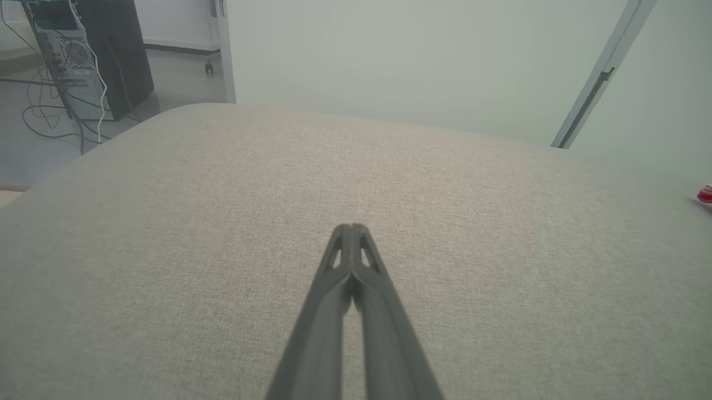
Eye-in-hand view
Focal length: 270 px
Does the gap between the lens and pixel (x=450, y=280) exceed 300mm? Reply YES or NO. NO
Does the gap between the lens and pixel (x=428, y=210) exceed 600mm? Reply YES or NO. NO
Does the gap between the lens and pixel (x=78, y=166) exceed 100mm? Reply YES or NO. YES
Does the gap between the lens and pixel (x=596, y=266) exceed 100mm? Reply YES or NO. YES
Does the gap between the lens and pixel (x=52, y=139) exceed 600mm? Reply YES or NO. YES
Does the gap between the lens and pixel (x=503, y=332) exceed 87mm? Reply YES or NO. YES
